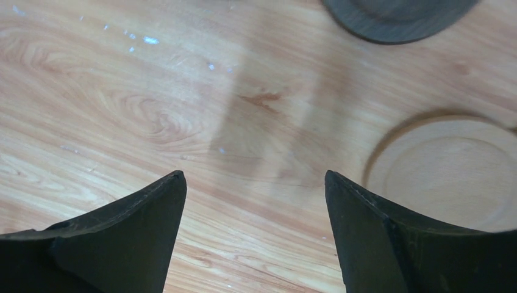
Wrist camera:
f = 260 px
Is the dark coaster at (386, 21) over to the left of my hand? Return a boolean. false
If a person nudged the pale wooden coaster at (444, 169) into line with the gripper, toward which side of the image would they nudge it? left
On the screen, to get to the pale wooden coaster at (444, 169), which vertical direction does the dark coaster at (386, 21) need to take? down
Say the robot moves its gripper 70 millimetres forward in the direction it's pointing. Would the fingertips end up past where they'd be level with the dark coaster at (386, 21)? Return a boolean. true
